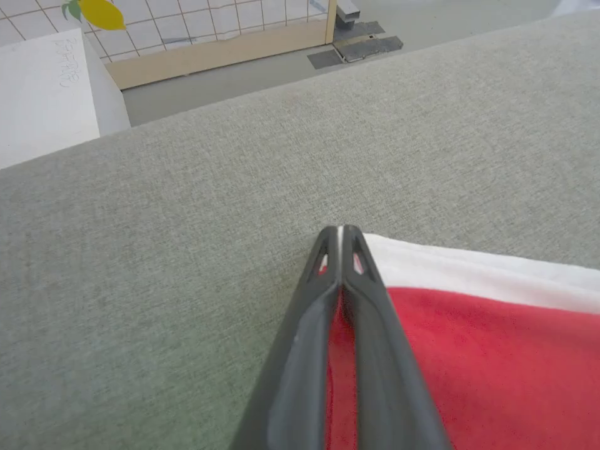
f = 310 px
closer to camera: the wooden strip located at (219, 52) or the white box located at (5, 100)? That would be the white box.
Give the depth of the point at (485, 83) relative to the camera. Looks like 18.7 centimeters.
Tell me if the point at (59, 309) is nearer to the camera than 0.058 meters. No
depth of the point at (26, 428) Around 10.6 centimeters.
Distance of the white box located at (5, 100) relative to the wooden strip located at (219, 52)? Looks like 35.4 centimeters.
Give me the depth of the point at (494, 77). Estimated at 19.1 centimeters.
